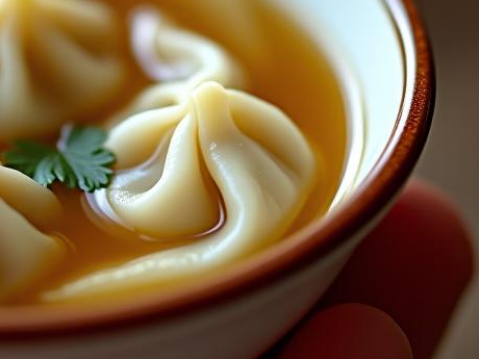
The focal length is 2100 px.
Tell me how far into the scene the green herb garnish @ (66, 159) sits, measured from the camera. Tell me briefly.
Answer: Roughly 254 mm from the viewpoint.
